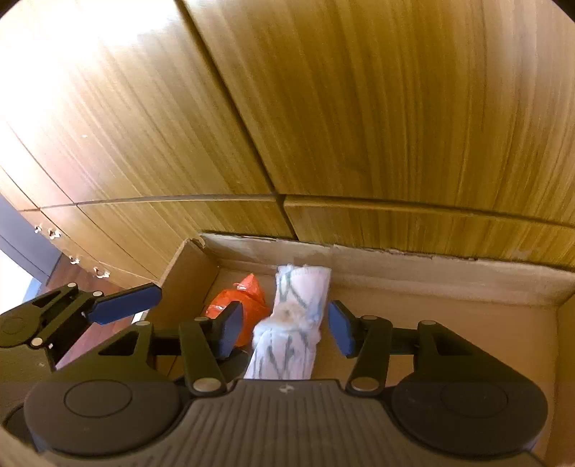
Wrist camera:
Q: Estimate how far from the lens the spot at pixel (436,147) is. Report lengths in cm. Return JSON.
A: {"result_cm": 10.3}
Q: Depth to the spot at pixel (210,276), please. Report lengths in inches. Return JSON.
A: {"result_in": 10.2}
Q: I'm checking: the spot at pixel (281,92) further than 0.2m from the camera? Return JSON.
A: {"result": false}
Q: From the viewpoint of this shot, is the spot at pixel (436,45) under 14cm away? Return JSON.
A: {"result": true}
